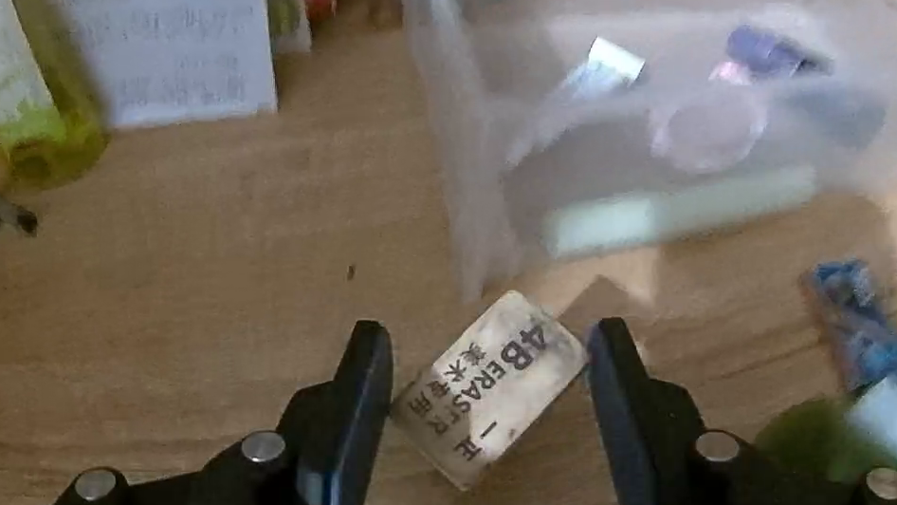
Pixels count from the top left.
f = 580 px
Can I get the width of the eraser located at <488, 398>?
25 millimetres
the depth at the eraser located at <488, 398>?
117 millimetres
